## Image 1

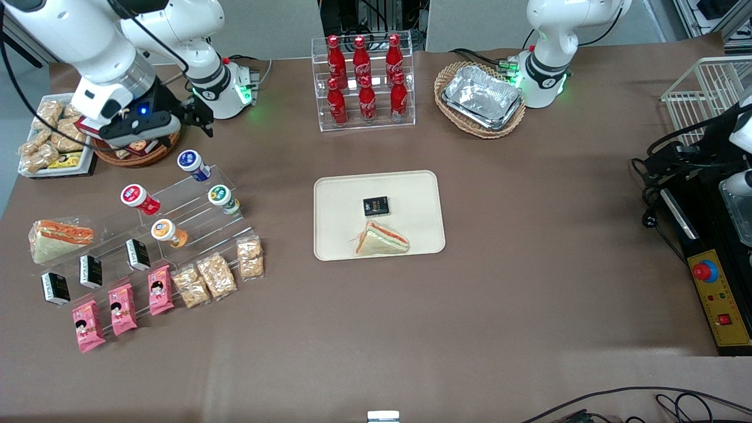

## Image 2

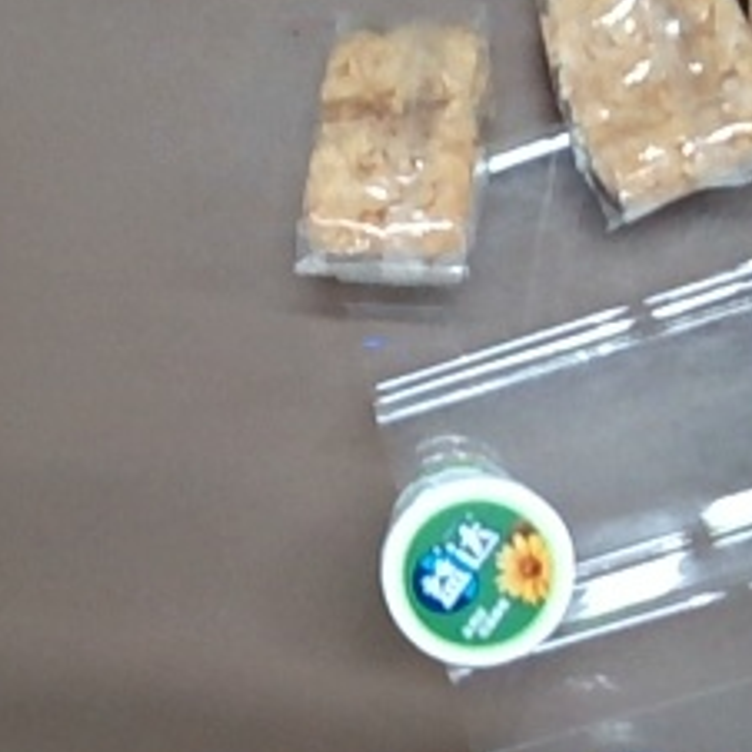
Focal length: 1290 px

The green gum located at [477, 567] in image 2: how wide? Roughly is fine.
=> The green gum located at [477, 567] in image 2 measures 2 inches across.
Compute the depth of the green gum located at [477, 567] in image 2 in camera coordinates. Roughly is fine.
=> The camera is separated from the green gum located at [477, 567] in image 2 by 14 inches.
